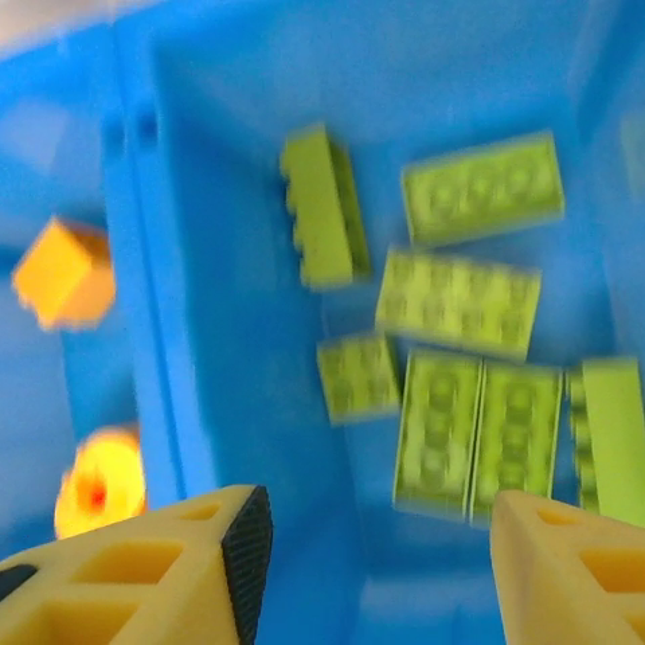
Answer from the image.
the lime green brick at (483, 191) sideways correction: right 5cm
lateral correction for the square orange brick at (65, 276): left 15cm
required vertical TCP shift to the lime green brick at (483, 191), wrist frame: up 2cm
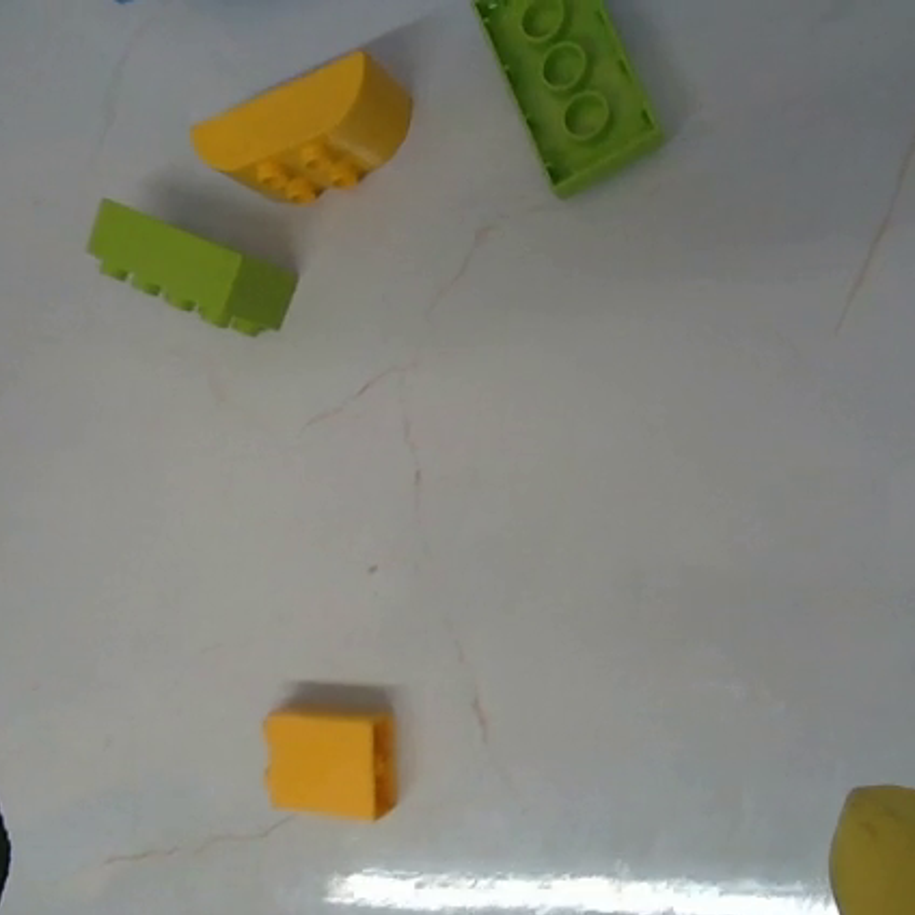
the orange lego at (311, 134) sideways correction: left 3cm
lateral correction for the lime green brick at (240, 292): left 5cm
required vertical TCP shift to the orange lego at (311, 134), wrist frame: up 6cm
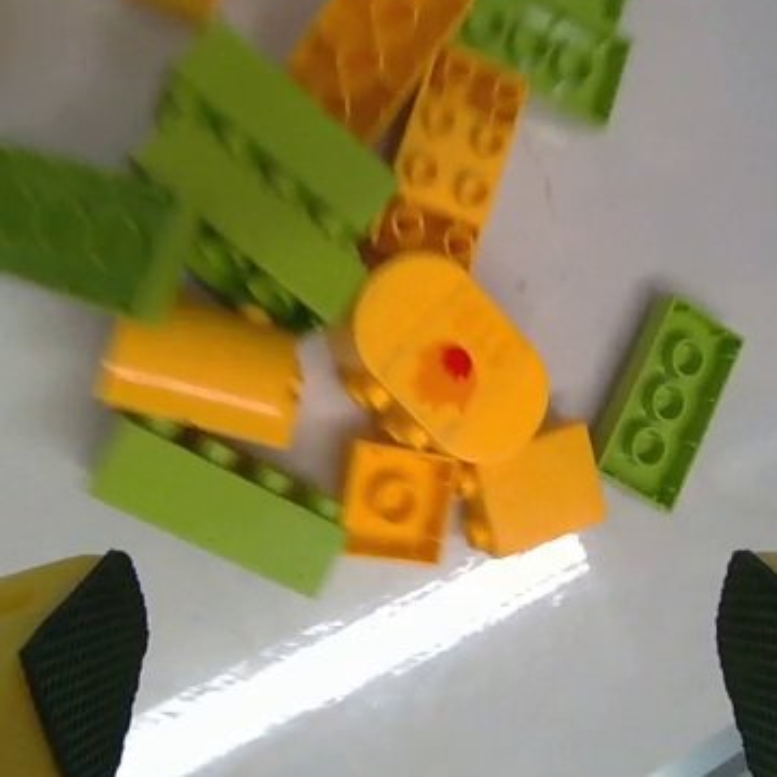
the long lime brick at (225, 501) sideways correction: left 5cm
